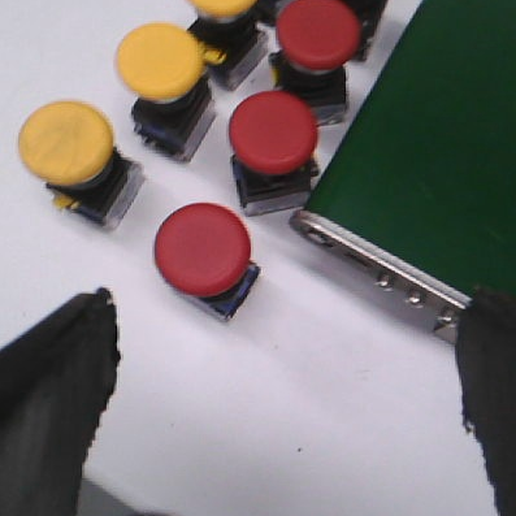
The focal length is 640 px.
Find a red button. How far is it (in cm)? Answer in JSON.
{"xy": [202, 245], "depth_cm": 24.9}
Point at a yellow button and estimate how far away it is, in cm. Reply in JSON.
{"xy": [65, 138], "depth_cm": 26.2}
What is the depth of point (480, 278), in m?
0.254
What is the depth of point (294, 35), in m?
0.281
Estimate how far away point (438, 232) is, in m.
0.260
